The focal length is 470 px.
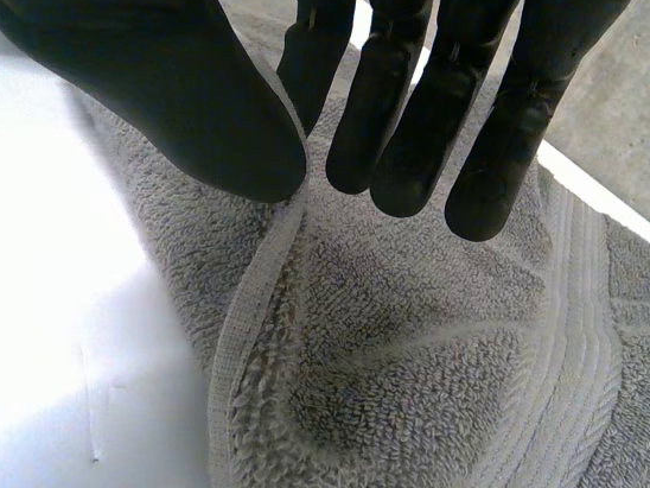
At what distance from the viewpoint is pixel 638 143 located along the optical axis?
1.770ft

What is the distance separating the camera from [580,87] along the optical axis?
570 mm

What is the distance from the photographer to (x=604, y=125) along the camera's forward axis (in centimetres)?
56.0

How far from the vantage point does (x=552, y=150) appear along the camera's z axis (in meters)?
0.592

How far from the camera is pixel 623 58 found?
0.534 meters

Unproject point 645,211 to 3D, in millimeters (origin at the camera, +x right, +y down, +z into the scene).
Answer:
(384, -38, 547)

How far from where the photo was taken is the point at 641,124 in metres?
0.534

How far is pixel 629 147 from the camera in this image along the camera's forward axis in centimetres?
54.7

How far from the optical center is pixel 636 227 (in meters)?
0.525

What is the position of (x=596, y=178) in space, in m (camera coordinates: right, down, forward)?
(0.341, -0.082, 0.577)

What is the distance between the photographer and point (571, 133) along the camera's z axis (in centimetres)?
58.7

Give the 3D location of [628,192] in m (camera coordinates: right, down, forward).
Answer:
(0.368, -0.062, 0.556)
